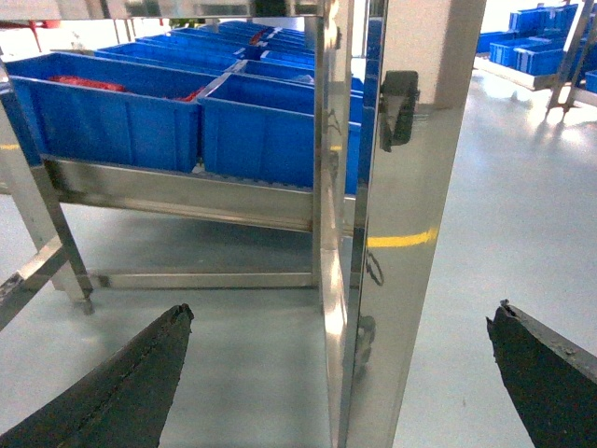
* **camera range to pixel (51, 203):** 75.8 cm
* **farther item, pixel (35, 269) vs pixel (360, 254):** pixel (35, 269)
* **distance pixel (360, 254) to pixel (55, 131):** 89.2 cm
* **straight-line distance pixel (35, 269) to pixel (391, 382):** 74.1 cm
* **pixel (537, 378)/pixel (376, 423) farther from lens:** pixel (376, 423)
